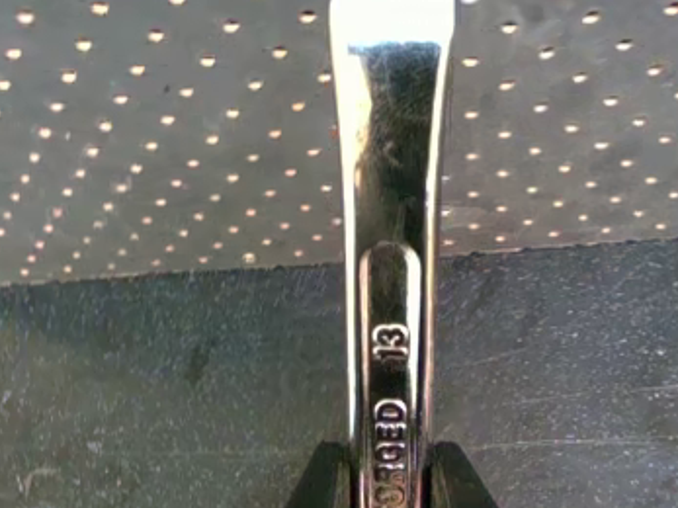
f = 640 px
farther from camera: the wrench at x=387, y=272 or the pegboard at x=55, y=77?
The pegboard

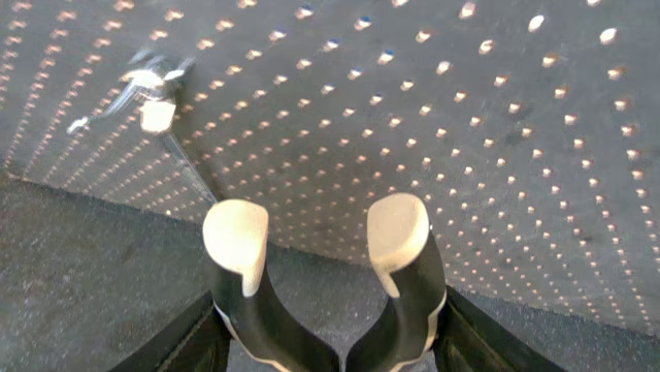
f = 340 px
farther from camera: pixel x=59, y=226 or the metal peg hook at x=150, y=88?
Pixel x=59, y=226

